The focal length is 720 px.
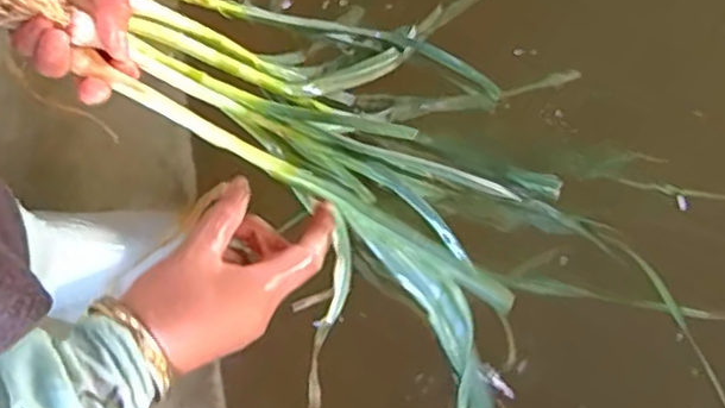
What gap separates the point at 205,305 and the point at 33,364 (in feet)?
0.28

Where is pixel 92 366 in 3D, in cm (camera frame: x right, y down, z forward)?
(-13.3, 7.9, 34.6)

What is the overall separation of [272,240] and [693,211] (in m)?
0.35

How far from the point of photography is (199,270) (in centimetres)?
37.7

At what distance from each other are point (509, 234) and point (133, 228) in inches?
11.49

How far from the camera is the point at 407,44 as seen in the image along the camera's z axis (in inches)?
21.66

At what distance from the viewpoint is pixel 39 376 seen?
335 millimetres

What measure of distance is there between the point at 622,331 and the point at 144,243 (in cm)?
40.5

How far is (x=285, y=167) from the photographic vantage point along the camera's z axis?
417 millimetres

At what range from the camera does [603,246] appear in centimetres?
55.8

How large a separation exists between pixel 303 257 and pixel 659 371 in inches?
14.29

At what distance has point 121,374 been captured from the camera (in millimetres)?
350

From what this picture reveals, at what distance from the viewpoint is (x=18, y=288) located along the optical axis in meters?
0.25

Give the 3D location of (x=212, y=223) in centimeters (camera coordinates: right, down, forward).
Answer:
(-8.5, 1.0, 39.9)

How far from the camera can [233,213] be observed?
40.6 centimetres

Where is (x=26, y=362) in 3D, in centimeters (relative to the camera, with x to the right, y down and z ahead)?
(-16.3, 7.6, 34.0)

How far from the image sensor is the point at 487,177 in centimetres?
55.5

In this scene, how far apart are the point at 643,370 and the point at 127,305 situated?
1.467ft
